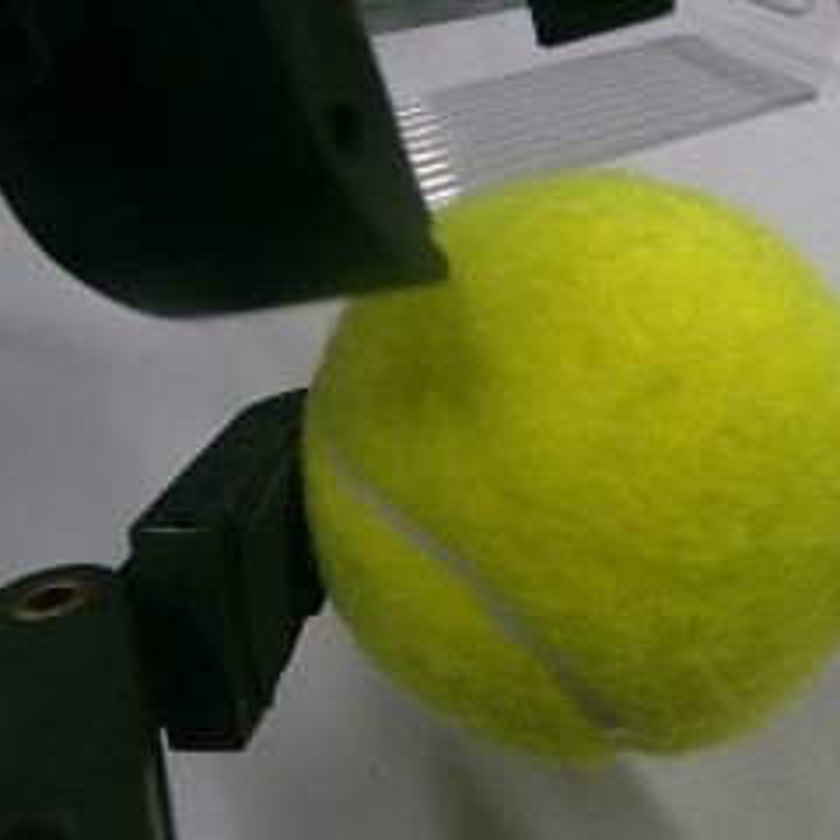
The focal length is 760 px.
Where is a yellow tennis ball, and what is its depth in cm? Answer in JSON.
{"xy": [596, 439], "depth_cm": 6.3}
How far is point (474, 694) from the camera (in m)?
0.07
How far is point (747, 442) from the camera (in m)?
0.06
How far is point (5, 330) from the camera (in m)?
0.21
